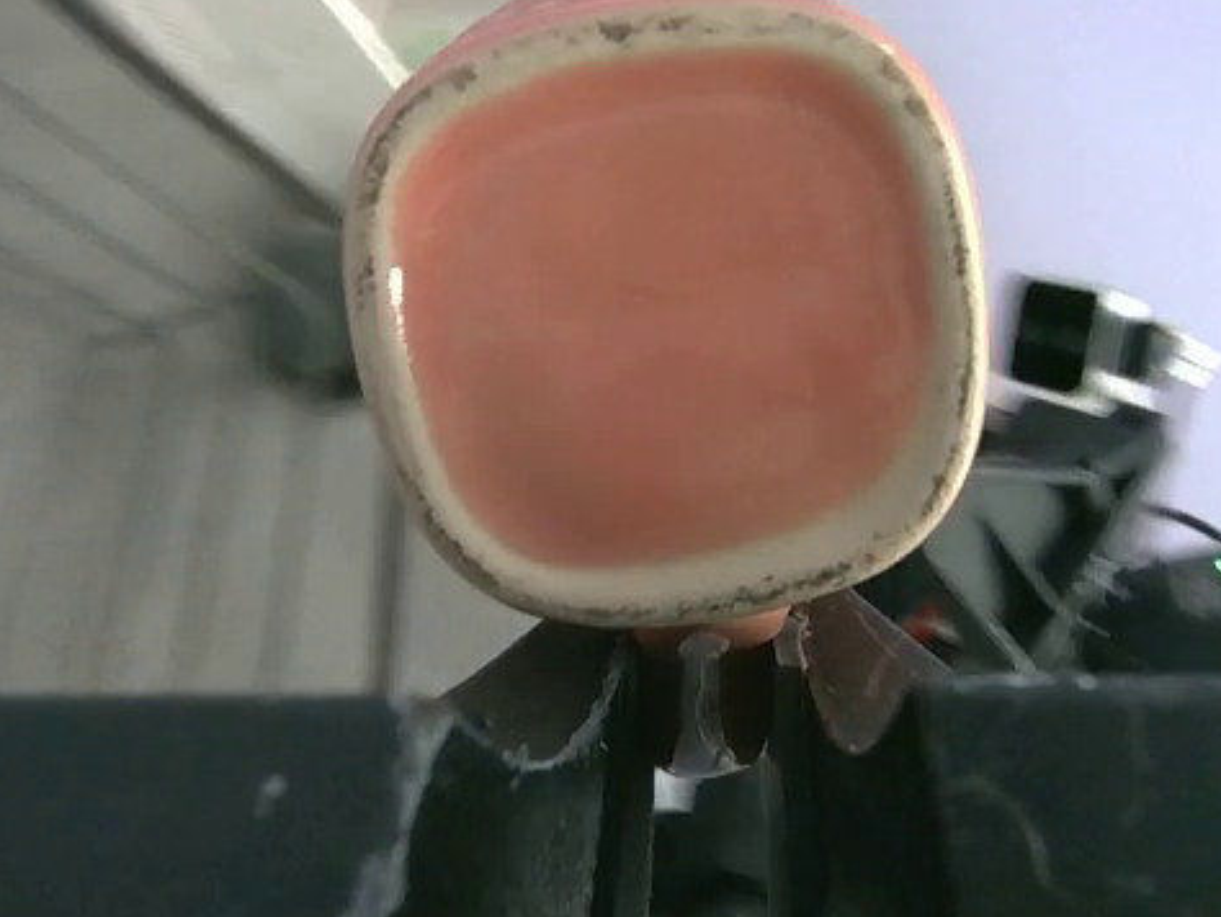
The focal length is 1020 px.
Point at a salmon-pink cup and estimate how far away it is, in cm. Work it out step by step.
Pixel: (665, 258)
Edges: (354, 323), (979, 260)
Size in pixels = √((979 - 354)² + (323 - 260)²) = 628 px
Physical size ≈ 5.1 cm
Depth = focal length · physical size / size in pixels = 1020 · 5.1 / 628 = 8.3 cm
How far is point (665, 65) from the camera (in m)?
0.078
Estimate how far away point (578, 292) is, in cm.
8.4
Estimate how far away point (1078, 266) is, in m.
0.679
